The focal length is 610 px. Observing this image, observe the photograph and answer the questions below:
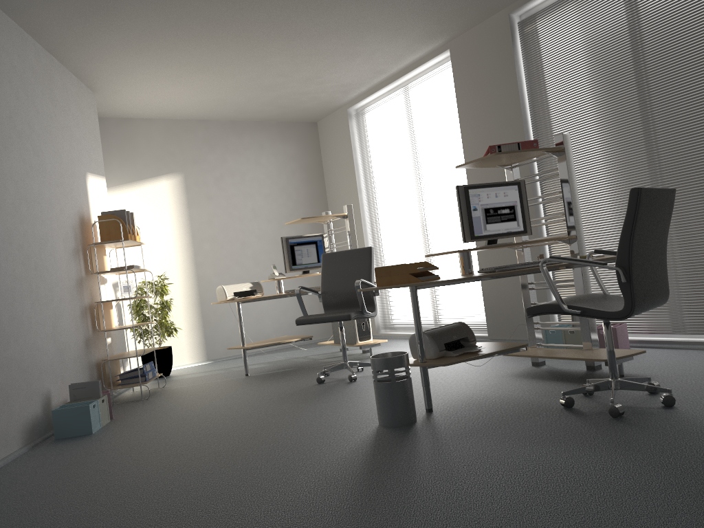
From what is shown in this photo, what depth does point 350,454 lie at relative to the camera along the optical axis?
281 cm

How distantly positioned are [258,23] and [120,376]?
3.24 metres

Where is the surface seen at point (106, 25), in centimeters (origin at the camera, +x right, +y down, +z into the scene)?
(-191, -185, 473)

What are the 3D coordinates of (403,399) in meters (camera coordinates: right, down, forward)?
(0.27, 0.71, 3.20)

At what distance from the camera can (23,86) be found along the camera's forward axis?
4.49 m

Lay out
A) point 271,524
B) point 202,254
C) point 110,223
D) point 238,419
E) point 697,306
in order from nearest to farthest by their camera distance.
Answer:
point 271,524, point 238,419, point 697,306, point 110,223, point 202,254

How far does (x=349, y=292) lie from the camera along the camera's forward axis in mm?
5162

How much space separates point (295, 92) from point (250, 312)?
275 cm

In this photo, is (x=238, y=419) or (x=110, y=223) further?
(x=110, y=223)

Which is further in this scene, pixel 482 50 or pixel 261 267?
pixel 261 267

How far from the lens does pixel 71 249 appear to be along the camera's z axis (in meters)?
5.02

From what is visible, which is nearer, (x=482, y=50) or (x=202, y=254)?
(x=482, y=50)

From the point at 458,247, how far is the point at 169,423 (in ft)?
11.9

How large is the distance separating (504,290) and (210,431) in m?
3.19

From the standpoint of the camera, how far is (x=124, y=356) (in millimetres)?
5258

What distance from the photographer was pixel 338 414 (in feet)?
12.0

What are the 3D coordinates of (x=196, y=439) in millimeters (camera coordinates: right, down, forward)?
(-895, 1010, 3505)

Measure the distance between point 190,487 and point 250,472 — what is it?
0.27 m

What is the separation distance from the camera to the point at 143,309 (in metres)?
6.51

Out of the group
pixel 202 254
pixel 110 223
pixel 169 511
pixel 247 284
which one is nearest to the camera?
pixel 169 511

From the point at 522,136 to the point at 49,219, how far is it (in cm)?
396

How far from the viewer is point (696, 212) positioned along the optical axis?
4.22 meters

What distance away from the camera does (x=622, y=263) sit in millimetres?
2798
